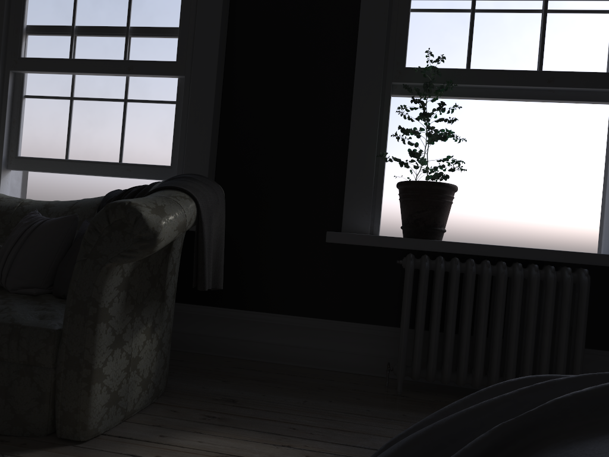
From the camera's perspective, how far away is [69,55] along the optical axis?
12.5ft

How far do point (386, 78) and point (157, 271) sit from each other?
6.36ft

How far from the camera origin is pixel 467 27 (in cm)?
333

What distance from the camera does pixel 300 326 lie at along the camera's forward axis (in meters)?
3.55

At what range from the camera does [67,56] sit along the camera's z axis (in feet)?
12.5

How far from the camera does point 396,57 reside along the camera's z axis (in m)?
3.38

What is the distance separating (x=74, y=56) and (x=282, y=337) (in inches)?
98.6

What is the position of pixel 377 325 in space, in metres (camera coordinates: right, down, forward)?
(0.48, 0.57, 3.48)

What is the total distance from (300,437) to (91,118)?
279 centimetres

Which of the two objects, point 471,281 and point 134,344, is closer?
point 134,344

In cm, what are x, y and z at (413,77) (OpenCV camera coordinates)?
(69, -103, 336)

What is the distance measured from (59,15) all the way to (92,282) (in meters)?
2.73

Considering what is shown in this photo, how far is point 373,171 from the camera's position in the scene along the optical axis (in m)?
3.36

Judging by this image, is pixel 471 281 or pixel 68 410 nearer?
pixel 68 410

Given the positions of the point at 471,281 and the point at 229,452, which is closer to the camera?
the point at 229,452

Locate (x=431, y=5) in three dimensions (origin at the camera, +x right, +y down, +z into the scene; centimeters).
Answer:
(81, -149, 337)

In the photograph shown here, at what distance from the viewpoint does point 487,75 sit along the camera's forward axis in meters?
3.28

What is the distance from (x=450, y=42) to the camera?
3.35m

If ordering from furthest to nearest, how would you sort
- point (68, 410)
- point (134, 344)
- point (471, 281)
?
1. point (471, 281)
2. point (134, 344)
3. point (68, 410)

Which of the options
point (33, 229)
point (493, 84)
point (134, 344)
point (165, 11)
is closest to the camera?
point (134, 344)

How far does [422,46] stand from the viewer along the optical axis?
11.1 feet

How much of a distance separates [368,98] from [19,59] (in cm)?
257

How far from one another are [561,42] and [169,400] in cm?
307
